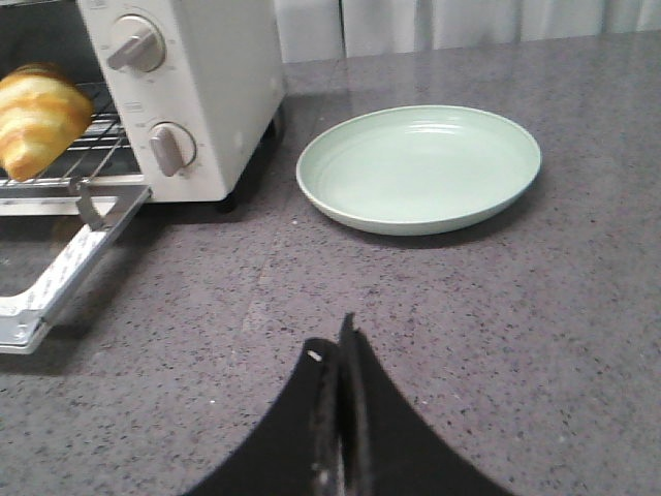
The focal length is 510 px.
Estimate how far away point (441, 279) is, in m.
0.340
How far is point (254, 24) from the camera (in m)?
0.464
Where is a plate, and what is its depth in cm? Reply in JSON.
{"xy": [430, 169], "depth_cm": 44.8}
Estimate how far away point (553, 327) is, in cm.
29.5
